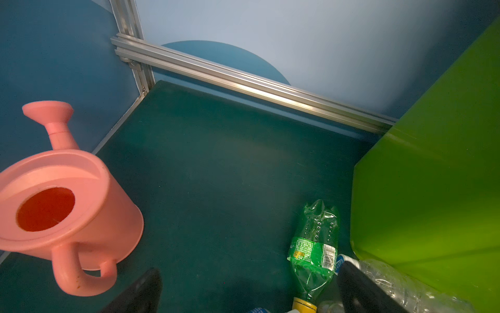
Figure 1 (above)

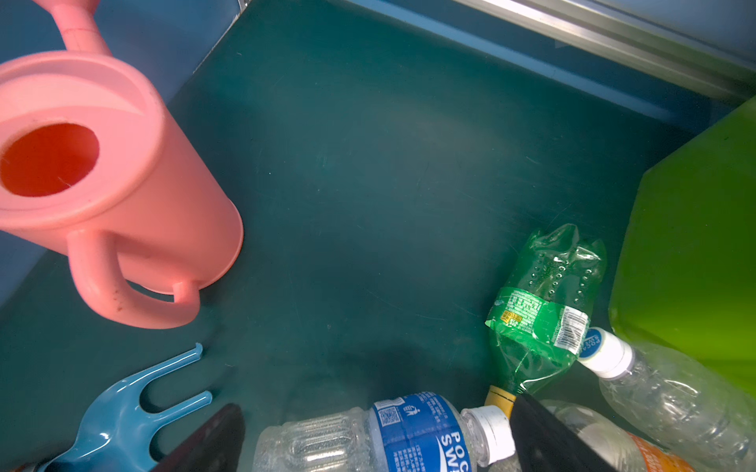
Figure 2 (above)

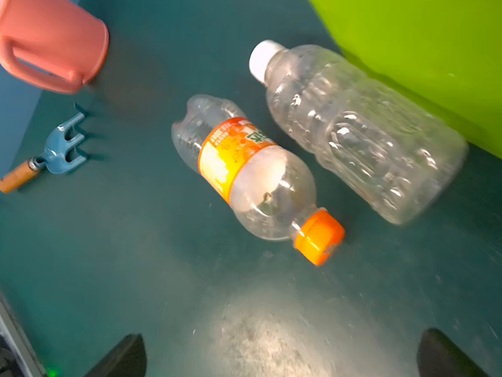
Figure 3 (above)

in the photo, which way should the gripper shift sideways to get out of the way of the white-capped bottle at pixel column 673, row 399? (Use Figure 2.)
Left.

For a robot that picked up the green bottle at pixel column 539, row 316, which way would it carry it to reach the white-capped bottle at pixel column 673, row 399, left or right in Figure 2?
Right.

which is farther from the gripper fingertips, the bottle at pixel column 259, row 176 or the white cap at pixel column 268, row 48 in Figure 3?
The white cap.

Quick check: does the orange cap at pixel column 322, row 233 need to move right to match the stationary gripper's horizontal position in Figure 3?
No.

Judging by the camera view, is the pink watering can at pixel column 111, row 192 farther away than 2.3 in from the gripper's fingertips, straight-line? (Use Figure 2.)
Yes.

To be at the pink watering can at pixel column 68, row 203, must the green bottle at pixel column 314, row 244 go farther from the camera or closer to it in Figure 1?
Closer.

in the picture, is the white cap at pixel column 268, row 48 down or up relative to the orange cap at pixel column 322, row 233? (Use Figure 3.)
Up.

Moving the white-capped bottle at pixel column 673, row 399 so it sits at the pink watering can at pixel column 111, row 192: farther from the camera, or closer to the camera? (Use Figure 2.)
Closer.

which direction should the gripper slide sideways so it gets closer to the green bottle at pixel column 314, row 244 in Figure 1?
Right.

